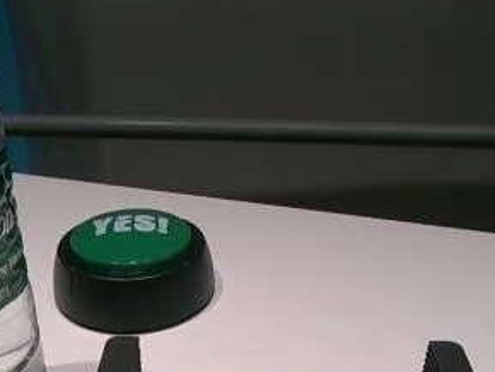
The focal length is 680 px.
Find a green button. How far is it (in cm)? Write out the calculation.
Location: (133, 241)
Edge pixels: (70, 247), (190, 238)
Apparent span = √((190 − 70)² + (247 − 238)²) = 120 px
Physical span ≈ 6.1 cm
Depth = focal length × physical span ÷ apparent span = 680 × 6.1 ÷ 120 = 34.6 cm
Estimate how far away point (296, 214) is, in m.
0.451
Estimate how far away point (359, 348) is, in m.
0.323
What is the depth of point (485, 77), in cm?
68.3
